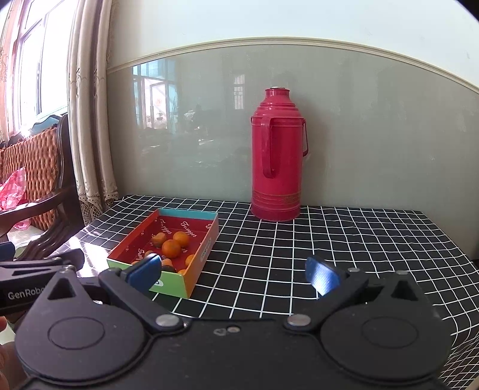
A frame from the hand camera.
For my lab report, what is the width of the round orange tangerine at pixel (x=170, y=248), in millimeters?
40 mm.

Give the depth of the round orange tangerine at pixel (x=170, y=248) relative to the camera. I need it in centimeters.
44.3 cm.

